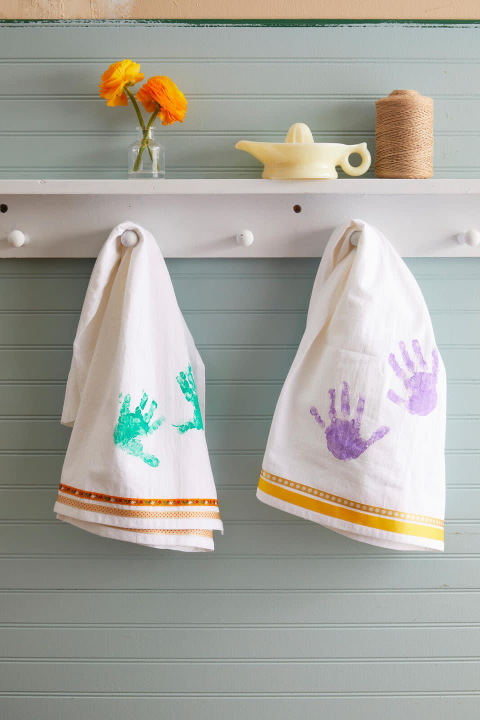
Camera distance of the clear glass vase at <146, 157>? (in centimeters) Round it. 110 cm.
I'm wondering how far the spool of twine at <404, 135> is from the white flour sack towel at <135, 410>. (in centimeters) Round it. About 49 cm.
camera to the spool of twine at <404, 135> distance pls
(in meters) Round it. The camera is 1.06 m from the spool of twine at <404, 135>.
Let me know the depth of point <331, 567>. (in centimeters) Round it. Point <331, 567> sits about 117 cm away.
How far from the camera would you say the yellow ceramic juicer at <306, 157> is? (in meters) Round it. It's about 1.04 m away.
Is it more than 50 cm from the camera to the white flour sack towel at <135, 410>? yes
